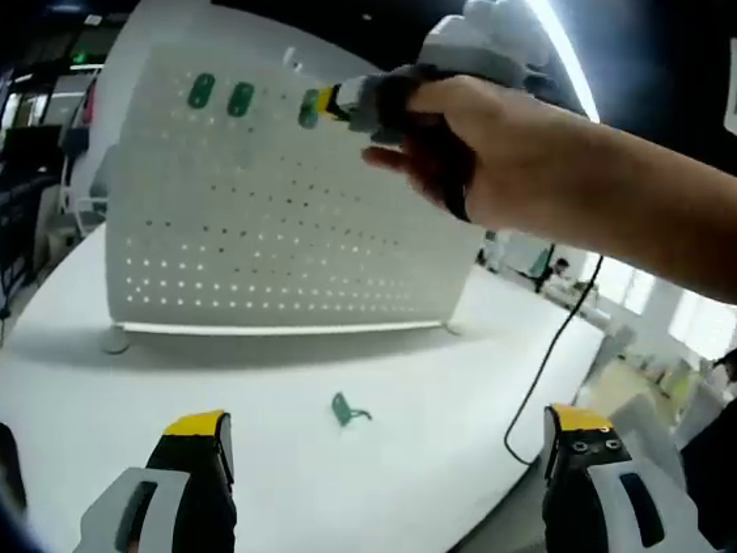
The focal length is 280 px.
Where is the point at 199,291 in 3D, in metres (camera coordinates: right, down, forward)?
(-0.228, 0.019, 0.326)

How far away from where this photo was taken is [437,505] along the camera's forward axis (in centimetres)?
19.9

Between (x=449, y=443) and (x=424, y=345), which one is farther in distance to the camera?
(x=424, y=345)

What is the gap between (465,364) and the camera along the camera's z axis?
505 millimetres

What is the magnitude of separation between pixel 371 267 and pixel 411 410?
243 mm

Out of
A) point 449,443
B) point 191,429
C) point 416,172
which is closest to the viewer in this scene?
point 191,429

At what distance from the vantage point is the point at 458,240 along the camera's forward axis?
58.1cm

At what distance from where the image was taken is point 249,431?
23.3cm

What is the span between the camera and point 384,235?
46.3cm

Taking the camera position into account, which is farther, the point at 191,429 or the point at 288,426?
the point at 288,426

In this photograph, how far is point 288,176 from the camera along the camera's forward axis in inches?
13.24

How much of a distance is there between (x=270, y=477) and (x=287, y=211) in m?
0.313

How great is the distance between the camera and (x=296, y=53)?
2104mm

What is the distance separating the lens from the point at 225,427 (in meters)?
0.089

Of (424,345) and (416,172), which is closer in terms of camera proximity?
(416,172)

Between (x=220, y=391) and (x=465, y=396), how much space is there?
35.9 centimetres

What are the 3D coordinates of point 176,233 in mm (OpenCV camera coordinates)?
(-238, -53, 281)

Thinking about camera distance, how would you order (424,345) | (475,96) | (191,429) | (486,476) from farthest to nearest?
(424,345) → (486,476) → (475,96) → (191,429)

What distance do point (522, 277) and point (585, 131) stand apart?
7.265ft

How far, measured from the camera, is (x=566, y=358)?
69.2cm

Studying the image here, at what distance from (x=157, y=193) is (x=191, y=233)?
7.0 cm

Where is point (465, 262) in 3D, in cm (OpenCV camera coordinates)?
(22.7, -3.3, 62.7)

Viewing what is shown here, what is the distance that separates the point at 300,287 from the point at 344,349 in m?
0.124
